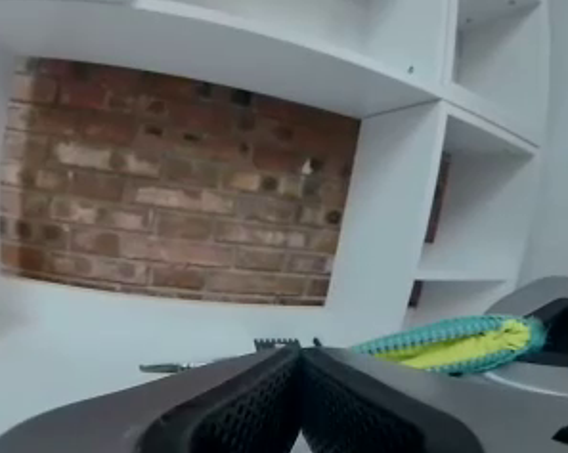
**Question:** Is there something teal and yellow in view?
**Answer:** Yes, on the right.

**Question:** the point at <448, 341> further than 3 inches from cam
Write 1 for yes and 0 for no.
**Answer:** 1

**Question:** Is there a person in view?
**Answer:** No, nobody is visible.

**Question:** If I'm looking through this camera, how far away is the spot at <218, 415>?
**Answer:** It's about 2.7 inches away.

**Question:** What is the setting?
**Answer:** A white shelving unit with a brick wall showing behind it.

